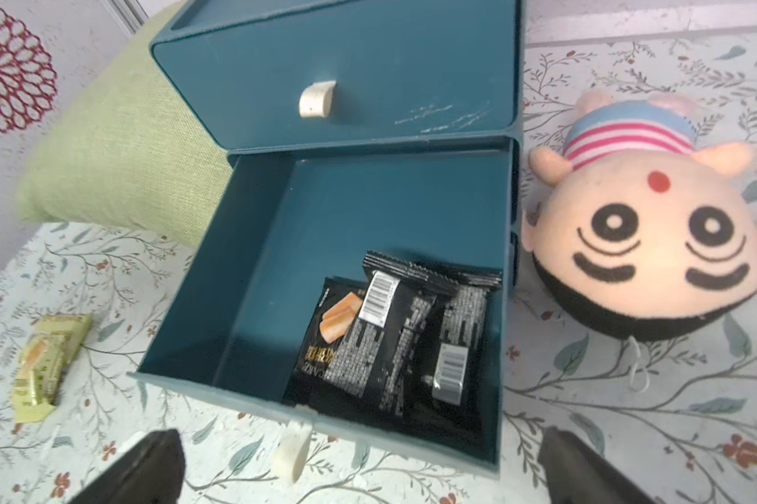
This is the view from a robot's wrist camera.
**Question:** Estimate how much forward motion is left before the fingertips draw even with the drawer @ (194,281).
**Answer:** I'd say 0.138 meters.

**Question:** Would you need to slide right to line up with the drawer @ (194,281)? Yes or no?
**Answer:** no

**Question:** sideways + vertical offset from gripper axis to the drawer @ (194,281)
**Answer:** Move 0.104 meters left and 0.042 meters down.

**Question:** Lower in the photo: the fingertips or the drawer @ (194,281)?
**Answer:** In the photo, the fingertips appear lower than the drawer @ (194,281).

